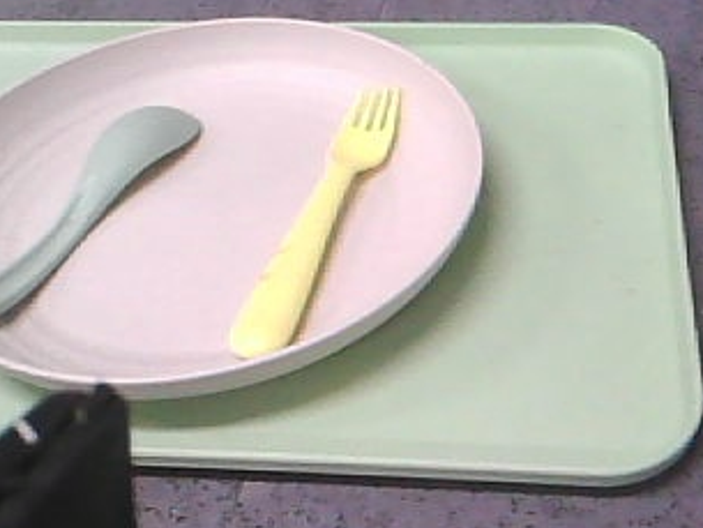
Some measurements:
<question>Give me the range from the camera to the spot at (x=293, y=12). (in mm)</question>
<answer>596 millimeters</answer>
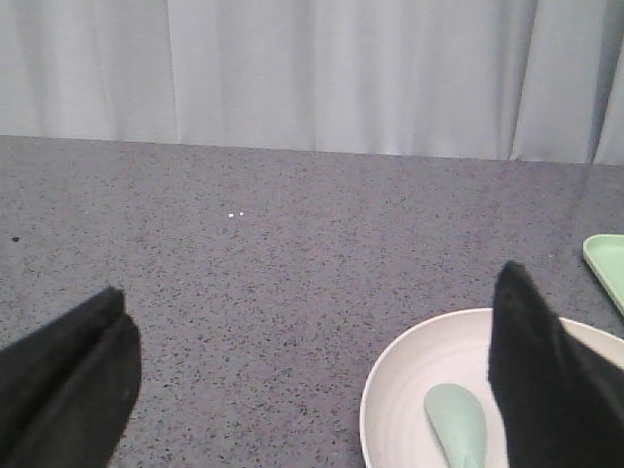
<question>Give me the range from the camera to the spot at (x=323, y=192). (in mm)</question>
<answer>640 millimeters</answer>
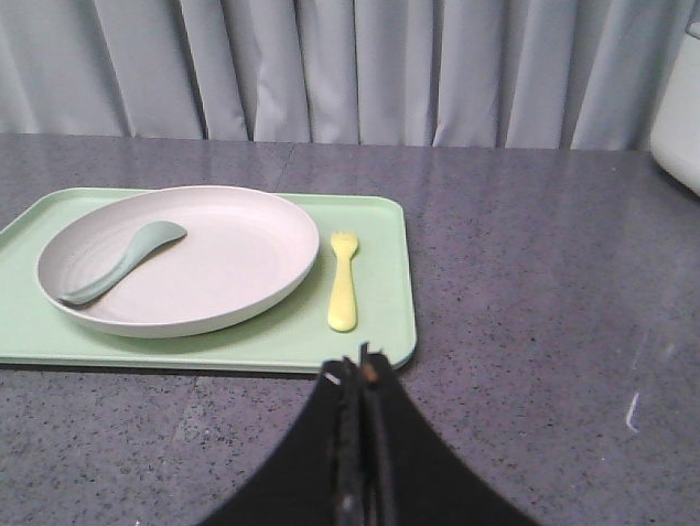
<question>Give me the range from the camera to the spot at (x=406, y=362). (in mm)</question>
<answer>367 millimeters</answer>
